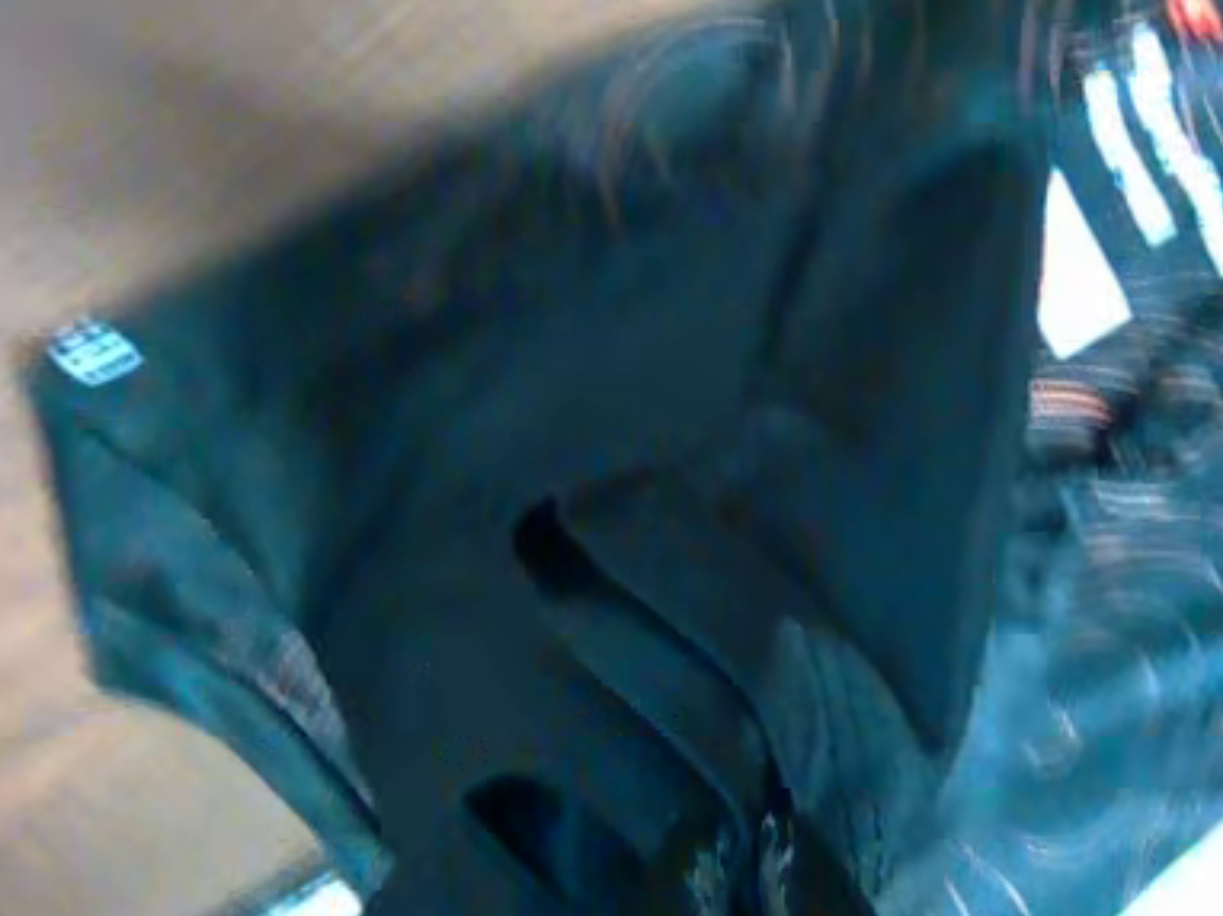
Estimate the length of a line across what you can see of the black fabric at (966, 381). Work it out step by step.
Physical span ~ 26.4 cm
Edges: (768, 12), (1206, 827)
Span in the image = sqrt((1206 - 768)**2 + (827 - 12)**2) = 925 px
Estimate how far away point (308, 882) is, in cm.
27.5
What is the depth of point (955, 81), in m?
0.265
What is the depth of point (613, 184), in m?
0.264
